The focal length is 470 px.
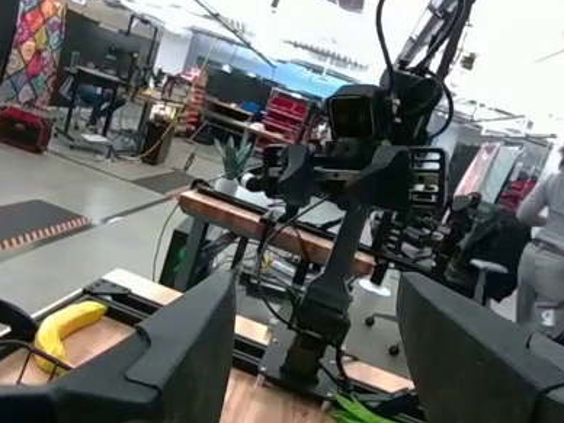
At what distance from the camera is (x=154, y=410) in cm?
5.7

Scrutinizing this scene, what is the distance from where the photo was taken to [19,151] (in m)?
5.054

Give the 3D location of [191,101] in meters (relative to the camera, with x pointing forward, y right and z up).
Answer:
(5.925, -1.145, 1.391)

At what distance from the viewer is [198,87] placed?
586.1 centimetres

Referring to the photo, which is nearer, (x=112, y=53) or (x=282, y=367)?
(x=282, y=367)

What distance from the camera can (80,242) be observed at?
330.3 centimetres

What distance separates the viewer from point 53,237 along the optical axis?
10.597ft

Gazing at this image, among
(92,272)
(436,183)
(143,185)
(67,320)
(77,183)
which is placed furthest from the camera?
(143,185)

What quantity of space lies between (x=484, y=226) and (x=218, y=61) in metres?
4.037

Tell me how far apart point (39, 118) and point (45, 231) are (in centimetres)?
237.7

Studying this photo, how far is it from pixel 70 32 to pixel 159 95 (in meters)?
1.212

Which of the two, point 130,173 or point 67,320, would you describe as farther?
point 130,173

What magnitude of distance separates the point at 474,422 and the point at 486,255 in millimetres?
3349

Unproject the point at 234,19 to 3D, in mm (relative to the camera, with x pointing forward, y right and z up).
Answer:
(5782, -583, 2362)

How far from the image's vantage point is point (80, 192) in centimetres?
439.9

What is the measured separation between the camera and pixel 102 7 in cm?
579.9

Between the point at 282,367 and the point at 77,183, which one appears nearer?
the point at 282,367

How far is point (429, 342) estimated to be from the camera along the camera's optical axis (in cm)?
8.7

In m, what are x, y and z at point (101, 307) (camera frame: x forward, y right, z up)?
(0.744, -0.288, -0.152)

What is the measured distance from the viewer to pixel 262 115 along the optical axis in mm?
5765

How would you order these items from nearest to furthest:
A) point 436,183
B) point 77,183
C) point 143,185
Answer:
point 436,183
point 77,183
point 143,185

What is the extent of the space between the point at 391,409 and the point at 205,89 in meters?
5.610

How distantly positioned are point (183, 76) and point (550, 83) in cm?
427.9
